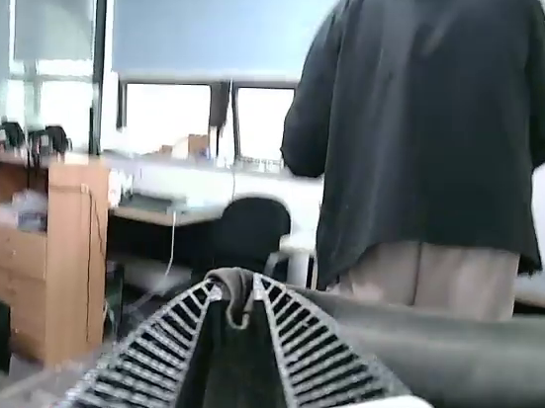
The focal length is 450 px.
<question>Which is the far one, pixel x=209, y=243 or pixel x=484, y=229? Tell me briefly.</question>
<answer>As for pixel x=209, y=243 and pixel x=484, y=229, the farther away is pixel x=209, y=243.</answer>
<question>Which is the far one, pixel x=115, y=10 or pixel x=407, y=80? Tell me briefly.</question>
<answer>As for pixel x=115, y=10 and pixel x=407, y=80, the farther away is pixel x=115, y=10.</answer>
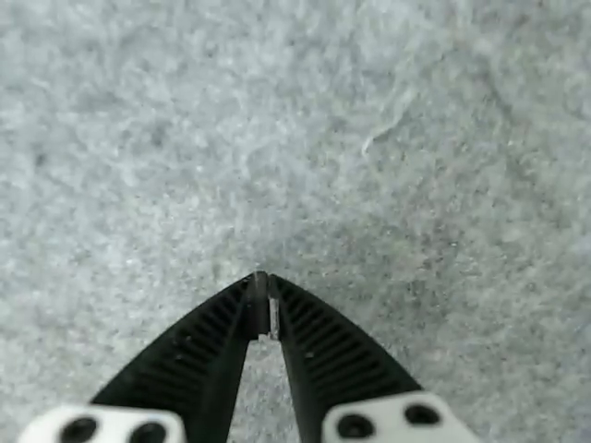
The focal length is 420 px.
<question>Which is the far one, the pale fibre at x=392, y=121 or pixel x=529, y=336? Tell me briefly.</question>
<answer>As for the pale fibre at x=392, y=121 and pixel x=529, y=336, the farther away is pixel x=529, y=336.</answer>
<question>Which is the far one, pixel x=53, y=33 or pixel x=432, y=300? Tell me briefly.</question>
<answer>As for pixel x=53, y=33 and pixel x=432, y=300, the farther away is pixel x=432, y=300.</answer>
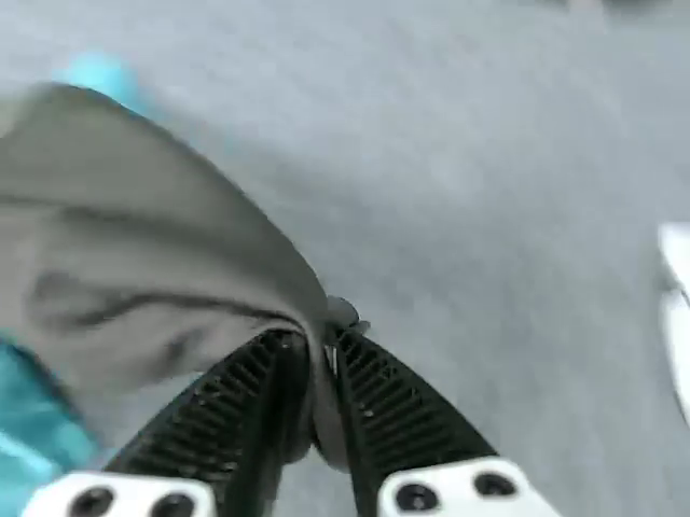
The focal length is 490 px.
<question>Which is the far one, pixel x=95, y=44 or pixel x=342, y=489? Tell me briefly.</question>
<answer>As for pixel x=95, y=44 and pixel x=342, y=489, the farther away is pixel x=95, y=44.</answer>
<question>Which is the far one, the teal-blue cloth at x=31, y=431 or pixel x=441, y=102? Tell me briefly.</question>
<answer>As for the teal-blue cloth at x=31, y=431 and pixel x=441, y=102, the farther away is pixel x=441, y=102.</answer>
